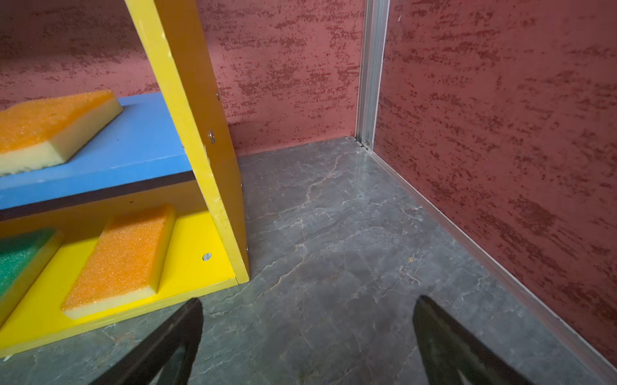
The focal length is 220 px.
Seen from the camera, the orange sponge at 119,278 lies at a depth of 20.4 centimeters.
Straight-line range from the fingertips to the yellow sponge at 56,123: 18.7 centimeters.
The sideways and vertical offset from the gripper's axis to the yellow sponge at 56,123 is 15.8 centimeters left and 5.9 centimeters up.
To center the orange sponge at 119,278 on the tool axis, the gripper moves 17.3 centimeters left and 7.6 centimeters down.
